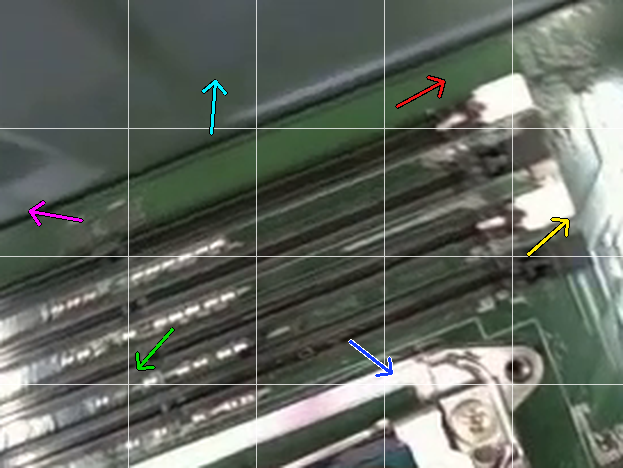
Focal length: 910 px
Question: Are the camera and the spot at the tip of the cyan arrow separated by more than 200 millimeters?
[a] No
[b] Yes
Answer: a

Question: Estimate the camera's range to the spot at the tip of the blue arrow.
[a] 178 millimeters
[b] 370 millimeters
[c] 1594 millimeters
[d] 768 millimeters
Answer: a

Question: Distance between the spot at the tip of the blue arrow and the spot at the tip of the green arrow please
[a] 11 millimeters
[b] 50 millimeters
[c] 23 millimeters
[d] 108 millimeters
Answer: b

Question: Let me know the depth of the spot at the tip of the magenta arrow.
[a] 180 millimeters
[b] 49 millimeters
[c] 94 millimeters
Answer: a

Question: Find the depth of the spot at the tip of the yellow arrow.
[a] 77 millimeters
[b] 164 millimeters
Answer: b

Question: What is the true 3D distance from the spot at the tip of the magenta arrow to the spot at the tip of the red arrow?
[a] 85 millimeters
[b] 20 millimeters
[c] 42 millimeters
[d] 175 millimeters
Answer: a

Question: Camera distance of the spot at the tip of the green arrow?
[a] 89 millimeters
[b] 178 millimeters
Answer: b

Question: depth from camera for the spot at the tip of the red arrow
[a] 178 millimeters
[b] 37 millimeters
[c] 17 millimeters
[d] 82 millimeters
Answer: a

